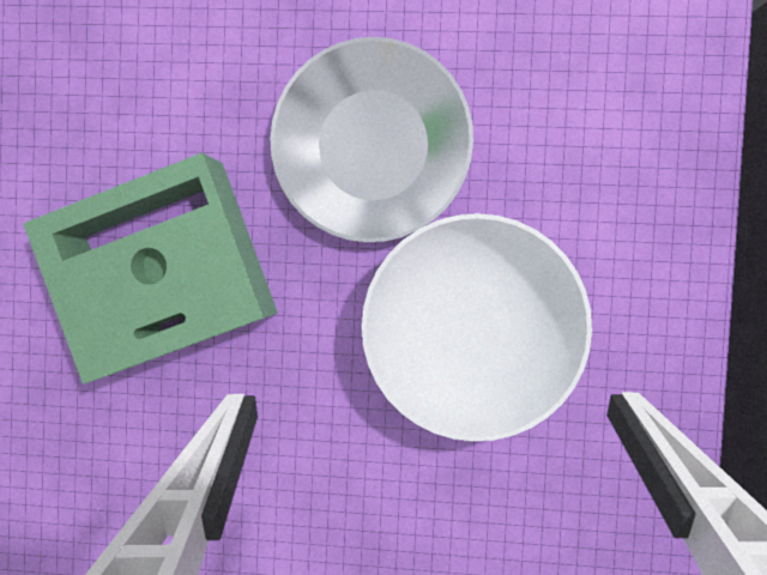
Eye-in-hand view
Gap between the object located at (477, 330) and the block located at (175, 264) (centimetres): 8
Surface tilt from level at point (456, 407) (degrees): 58
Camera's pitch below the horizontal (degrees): 86
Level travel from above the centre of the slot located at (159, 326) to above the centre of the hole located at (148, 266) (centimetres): 5
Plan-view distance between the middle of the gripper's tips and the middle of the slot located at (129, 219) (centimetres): 23
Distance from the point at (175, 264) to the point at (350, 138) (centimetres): 17
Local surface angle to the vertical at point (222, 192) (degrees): 1
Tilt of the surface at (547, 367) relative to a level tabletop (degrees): 58
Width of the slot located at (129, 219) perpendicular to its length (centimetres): 2
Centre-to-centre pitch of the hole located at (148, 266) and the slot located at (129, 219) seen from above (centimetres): 4
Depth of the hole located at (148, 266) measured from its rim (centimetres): 2
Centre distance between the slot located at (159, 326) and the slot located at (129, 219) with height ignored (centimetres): 8
